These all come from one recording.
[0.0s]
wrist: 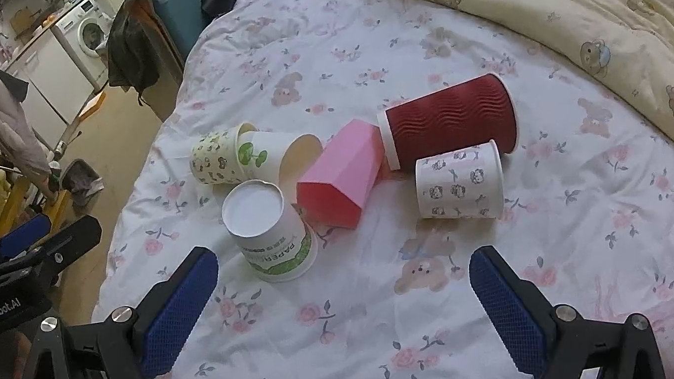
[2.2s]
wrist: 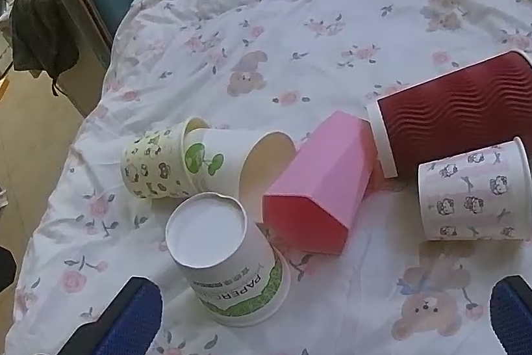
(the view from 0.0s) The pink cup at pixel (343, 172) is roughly 2 inches across.
